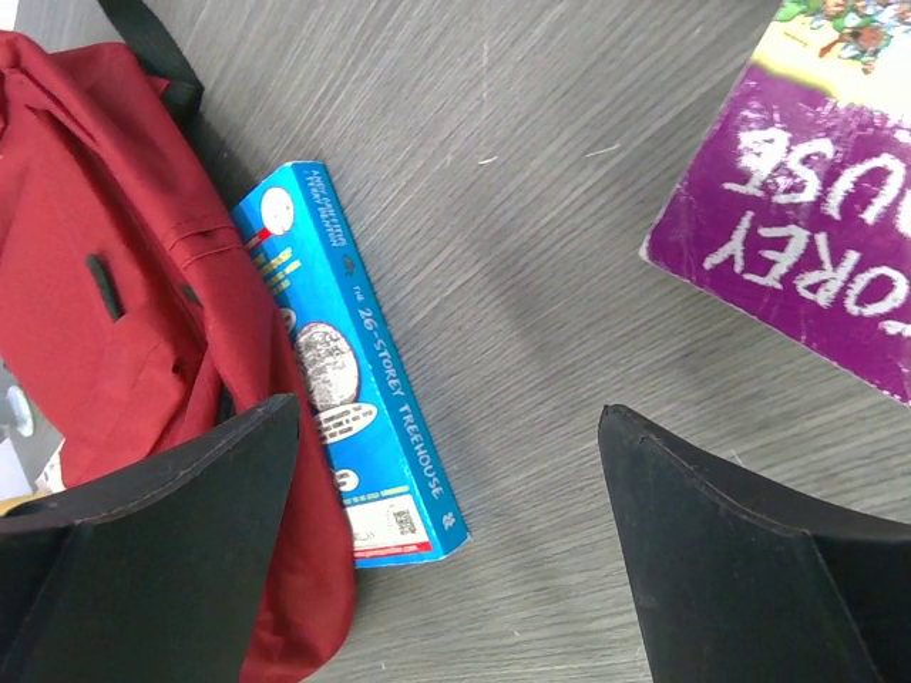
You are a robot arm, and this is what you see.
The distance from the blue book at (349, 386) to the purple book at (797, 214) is 0.192 m.
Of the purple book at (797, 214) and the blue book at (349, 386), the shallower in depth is the purple book.
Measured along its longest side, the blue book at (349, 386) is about 0.196 m.
